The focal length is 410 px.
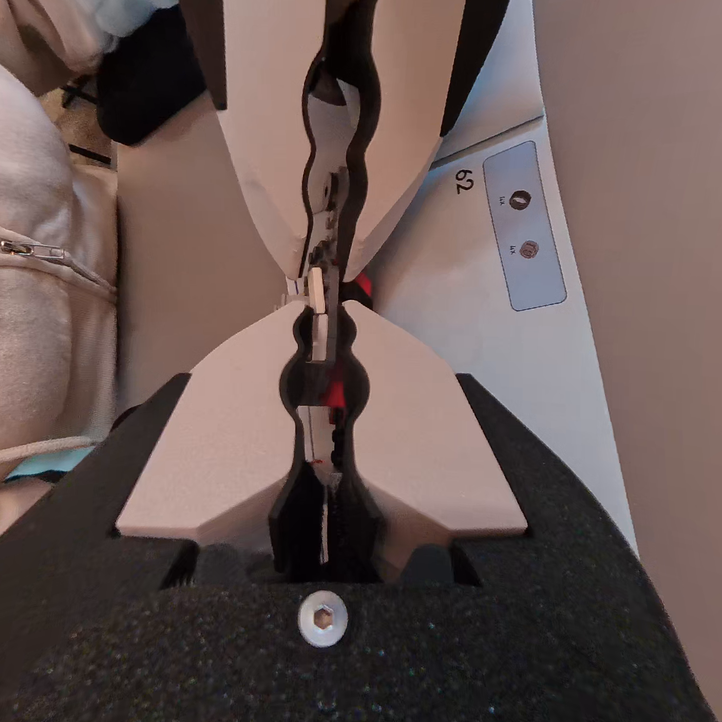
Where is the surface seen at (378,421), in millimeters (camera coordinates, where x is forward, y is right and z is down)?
(85, 3, 12)

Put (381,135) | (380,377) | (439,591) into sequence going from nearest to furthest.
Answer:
1. (439,591)
2. (380,377)
3. (381,135)

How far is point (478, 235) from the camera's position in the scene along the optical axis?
15.2 centimetres

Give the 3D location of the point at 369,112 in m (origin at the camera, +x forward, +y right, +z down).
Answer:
(0.121, 0.002, -0.076)

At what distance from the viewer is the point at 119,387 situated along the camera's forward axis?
0.32 metres

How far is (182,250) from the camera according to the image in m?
0.26

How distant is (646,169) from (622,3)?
0.05m

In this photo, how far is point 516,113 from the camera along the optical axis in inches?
5.62

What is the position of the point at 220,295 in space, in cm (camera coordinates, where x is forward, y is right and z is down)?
(24.1, -8.6, -4.1)

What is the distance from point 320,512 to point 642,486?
4.80 inches

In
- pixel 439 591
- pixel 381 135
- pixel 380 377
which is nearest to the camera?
pixel 439 591

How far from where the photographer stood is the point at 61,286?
0.762 feet

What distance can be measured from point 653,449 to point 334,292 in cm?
10.4

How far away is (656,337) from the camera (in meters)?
0.12

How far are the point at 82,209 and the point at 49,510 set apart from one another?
0.30m

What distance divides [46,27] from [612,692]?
39.8 centimetres

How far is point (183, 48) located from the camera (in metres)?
0.23

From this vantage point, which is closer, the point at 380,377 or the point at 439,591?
the point at 439,591

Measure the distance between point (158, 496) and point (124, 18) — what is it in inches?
12.34

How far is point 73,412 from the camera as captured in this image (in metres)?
0.27

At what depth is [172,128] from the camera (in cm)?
27.2

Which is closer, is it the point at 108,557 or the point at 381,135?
the point at 108,557

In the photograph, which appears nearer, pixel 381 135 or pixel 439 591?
pixel 439 591
